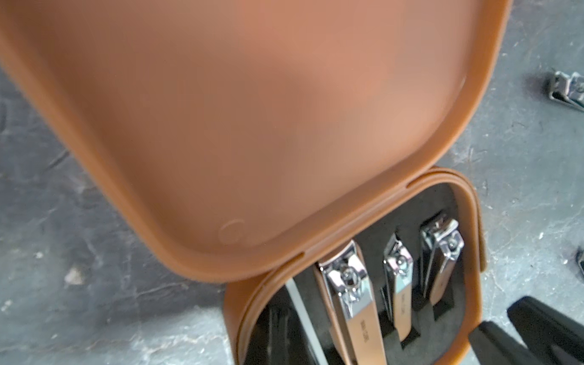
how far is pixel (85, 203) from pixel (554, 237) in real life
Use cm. About 26.2 cm
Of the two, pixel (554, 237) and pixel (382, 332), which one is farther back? Pixel (554, 237)
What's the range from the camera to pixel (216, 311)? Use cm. About 10.4 cm
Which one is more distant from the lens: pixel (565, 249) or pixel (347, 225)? Pixel (565, 249)
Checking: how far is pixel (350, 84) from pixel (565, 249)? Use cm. About 22.2 cm
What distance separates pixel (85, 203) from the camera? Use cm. About 7.5 cm
